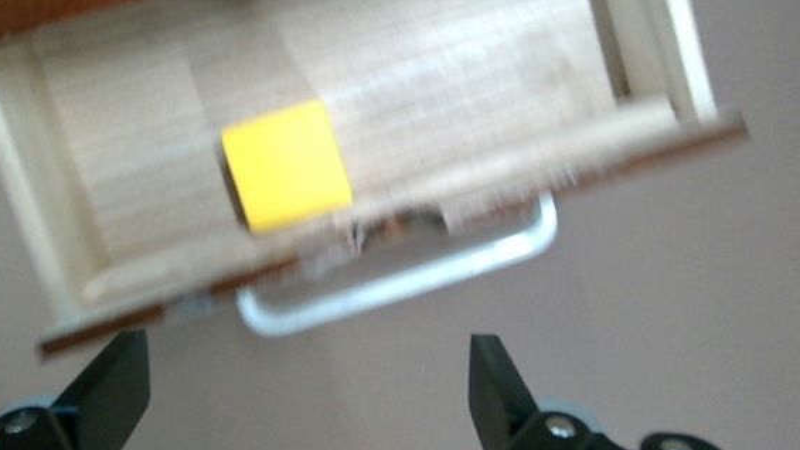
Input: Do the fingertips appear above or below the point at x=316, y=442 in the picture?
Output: above
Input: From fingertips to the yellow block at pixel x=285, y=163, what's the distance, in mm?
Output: 146 millimetres
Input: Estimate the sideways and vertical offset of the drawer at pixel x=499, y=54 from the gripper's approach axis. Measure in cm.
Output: 10.4 centimetres to the right, 9.6 centimetres up
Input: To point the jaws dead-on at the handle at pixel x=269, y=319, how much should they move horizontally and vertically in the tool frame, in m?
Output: 0.048 metres to the left, 0.099 metres down
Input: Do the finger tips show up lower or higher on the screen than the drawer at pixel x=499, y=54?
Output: lower
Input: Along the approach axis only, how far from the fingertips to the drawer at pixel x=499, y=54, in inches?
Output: 7.3 inches
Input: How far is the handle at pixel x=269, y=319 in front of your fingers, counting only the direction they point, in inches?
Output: 9.6 inches
